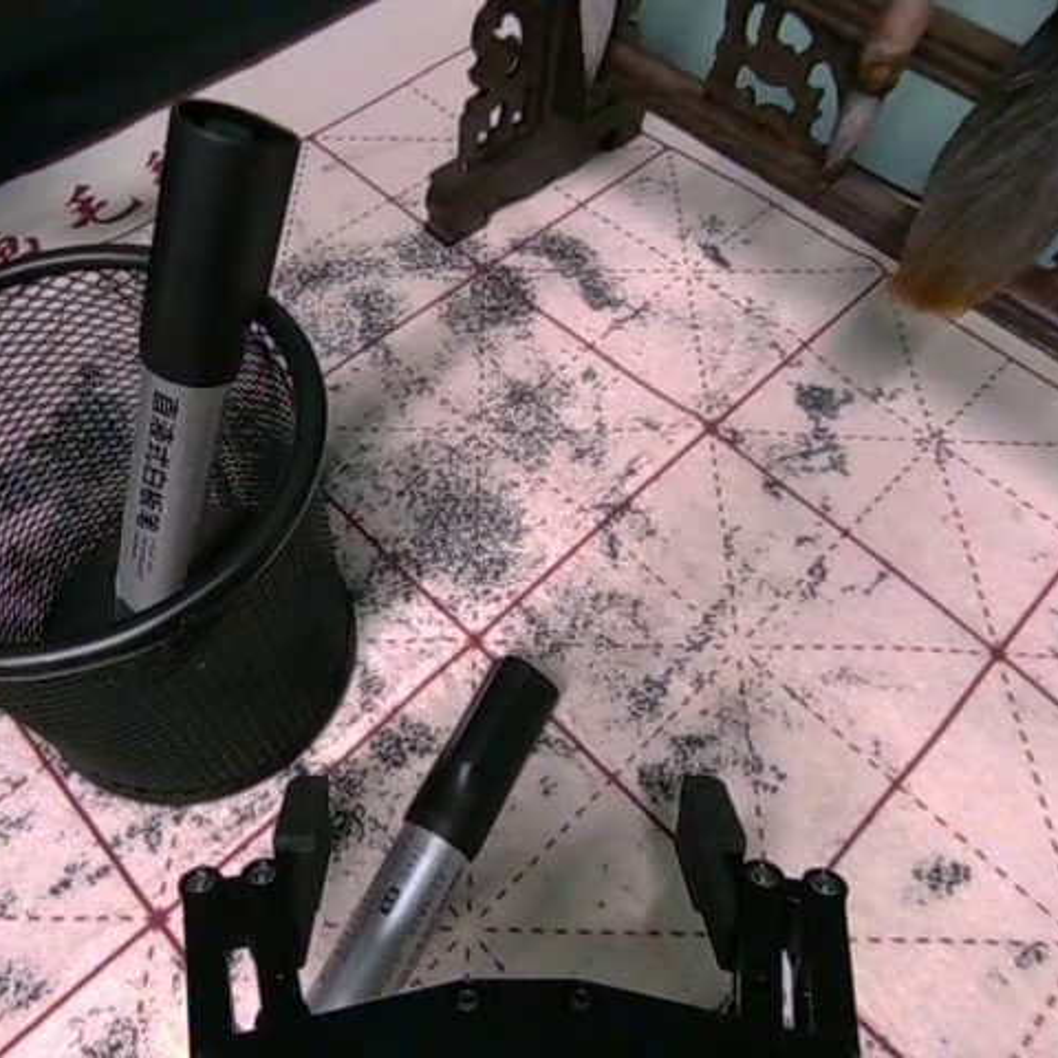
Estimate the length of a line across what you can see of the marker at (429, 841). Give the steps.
True size ≈ 1.7 cm
Opposite edges: (403, 827), (469, 863)
Size in the image = √((469 - 403)² + (863 - 827)²) = 75 px
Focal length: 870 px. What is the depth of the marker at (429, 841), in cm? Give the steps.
Distance = focal length × true size / size in the image = 870 × 1.7 / 75 = 19.7 cm
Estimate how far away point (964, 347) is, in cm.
28.8
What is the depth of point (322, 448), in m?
0.147
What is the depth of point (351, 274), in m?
0.300
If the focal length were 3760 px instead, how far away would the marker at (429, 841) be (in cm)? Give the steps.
Distance = focal length × true size / size in the image = 3760 × 1.7 / 75 = 85.2 cm
